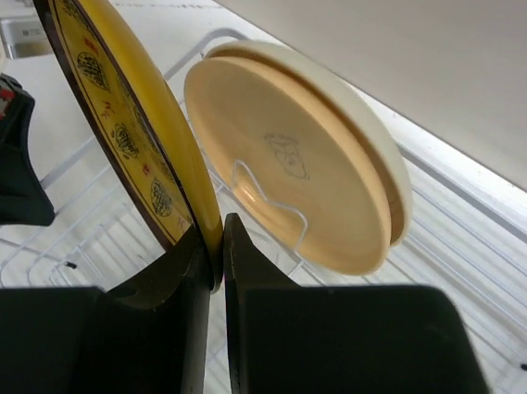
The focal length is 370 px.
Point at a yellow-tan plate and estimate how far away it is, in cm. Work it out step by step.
Position in the image: (254, 116)
Edges: (195, 65), (384, 254)
Span in pixels = √((384 - 195)² + (254 - 65)²) = 267 px
Physical span ≈ 18.0 cm
Distance = focal length × physical span / span in pixels = 370 × 18.0 / 267 = 24.9 cm
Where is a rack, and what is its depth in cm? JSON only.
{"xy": [464, 246], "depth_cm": 34.3}
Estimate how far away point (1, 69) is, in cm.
21.0
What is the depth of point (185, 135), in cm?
10.3
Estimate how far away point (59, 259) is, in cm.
38.5
